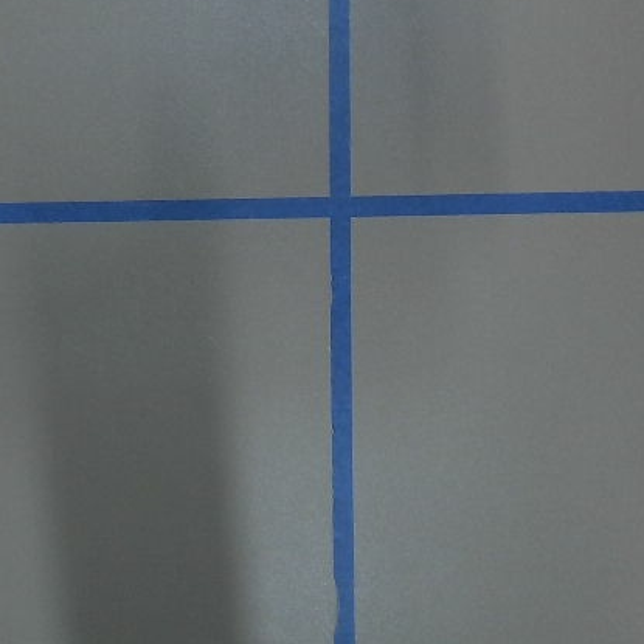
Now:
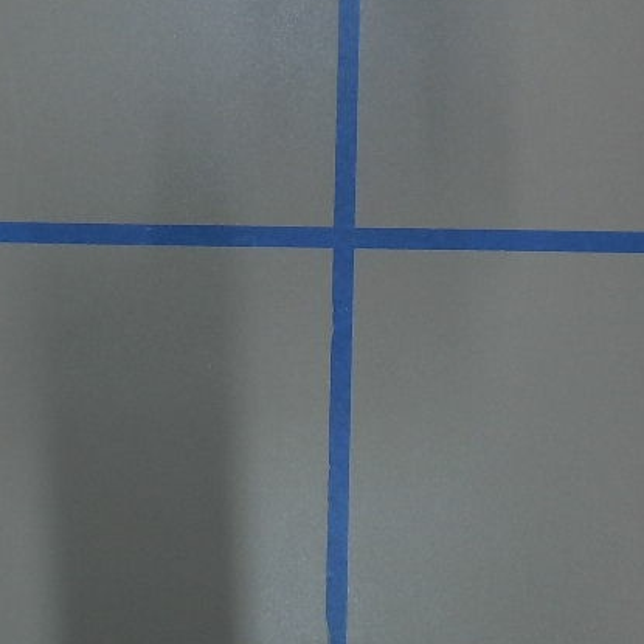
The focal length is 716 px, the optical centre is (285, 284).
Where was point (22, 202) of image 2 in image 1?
[22, 182]
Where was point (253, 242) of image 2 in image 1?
[251, 215]
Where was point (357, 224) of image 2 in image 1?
[354, 192]
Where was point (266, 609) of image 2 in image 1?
[275, 571]
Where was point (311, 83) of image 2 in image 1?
[302, 54]
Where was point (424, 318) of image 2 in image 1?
[421, 284]
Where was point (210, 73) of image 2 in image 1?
[202, 48]
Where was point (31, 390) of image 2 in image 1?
[38, 366]
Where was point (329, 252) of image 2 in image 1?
[326, 221]
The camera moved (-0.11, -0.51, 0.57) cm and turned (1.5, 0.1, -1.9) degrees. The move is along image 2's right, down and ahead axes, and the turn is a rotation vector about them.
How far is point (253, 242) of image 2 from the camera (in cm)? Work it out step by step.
Same point in image 1: (251, 215)
Lens distortion: small
With the camera's turn undone = (251, 215) rotated by (-1.5, -0.1, 1.9) degrees = (252, 233)
Disparity in y = 233 - 242 = -9 px, too small to triangulate
Depth ~ 34.4 cm
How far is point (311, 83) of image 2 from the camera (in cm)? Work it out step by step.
Same point in image 1: (302, 54)
Lens distortion: small
With the camera's turn undone = (302, 54) rotated by (-1.5, -0.1, 1.9) degrees = (308, 75)
Disparity in y = 75 - 83 = -8 px, too small to triangulate
Depth ~ 34.5 cm
